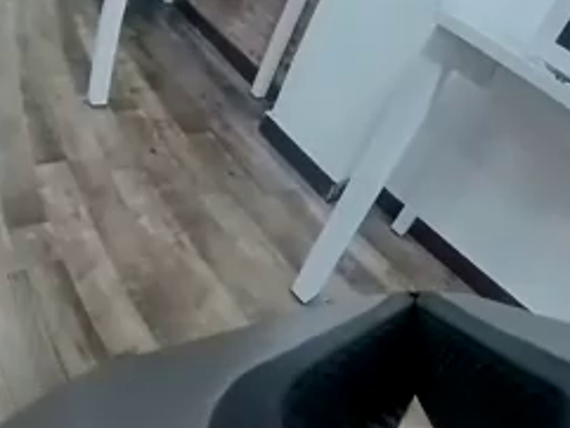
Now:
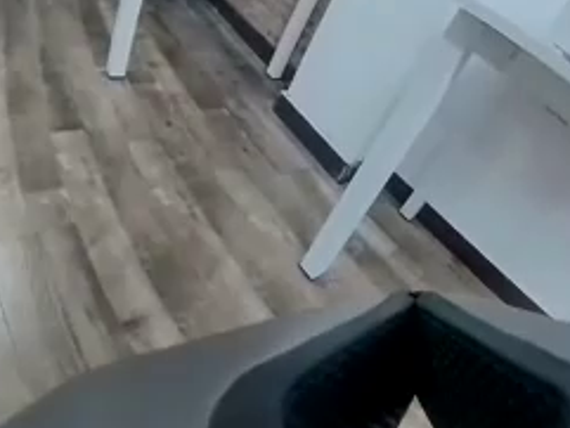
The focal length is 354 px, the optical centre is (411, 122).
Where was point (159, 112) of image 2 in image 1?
[143, 139]
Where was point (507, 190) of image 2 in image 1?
[497, 201]
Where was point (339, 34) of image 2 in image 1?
[320, 52]
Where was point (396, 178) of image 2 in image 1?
[386, 193]
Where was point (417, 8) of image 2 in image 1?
[397, 22]
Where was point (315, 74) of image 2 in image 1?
[298, 93]
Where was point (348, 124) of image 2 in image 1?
[333, 143]
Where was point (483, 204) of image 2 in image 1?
[474, 216]
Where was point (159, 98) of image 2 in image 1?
[143, 124]
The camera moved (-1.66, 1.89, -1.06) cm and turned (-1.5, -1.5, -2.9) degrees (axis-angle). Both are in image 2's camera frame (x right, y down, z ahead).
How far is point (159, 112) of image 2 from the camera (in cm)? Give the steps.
Match in image 1: (143, 139)
Lens distortion: too large to triangulate
Depth ≈ 101.9 cm
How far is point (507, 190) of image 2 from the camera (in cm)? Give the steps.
Match in image 1: (497, 201)
Lens distortion: small
Corrected for the turn = (497, 201) rotated by (1.5, 1.5, 2.9) degrees = (502, 196)
Shift in y = 196 - 190 = 6 px, too small to triangulate
Depth ≈ 113.2 cm
